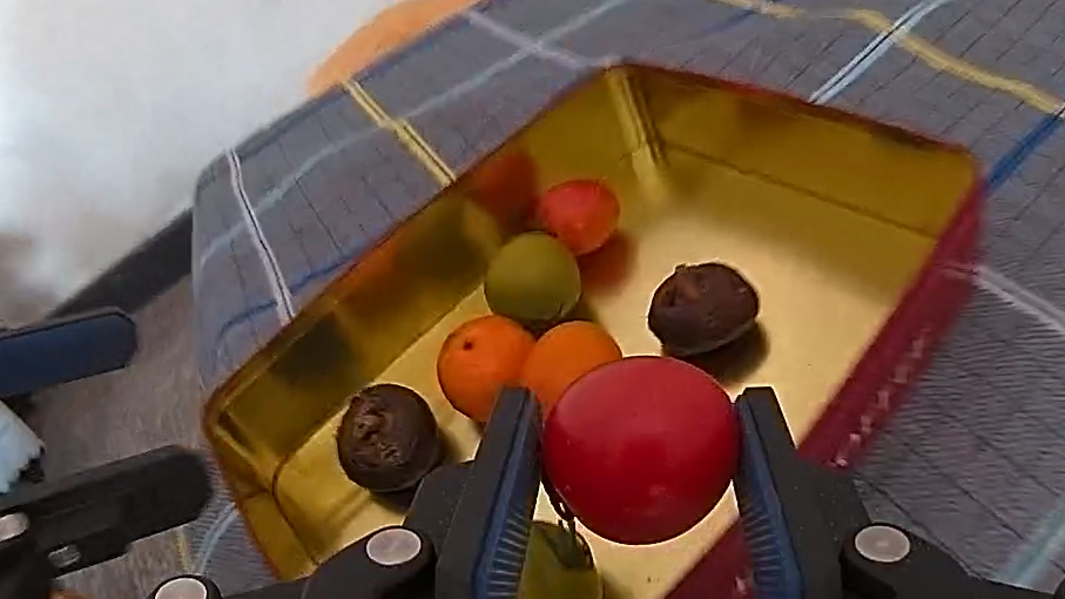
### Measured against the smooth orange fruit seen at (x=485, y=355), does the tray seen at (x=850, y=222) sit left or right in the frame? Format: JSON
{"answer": "right"}

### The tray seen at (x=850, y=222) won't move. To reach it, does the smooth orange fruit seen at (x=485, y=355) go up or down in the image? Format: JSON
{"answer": "up"}

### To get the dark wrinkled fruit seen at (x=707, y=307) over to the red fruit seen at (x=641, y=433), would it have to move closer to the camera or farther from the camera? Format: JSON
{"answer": "closer"}

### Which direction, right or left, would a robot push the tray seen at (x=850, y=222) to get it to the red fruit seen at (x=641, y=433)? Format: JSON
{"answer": "left"}

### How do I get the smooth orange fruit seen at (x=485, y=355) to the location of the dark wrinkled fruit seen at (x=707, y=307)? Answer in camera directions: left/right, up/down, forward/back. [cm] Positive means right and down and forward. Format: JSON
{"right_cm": 7.3, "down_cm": -1.7, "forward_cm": 0.0}

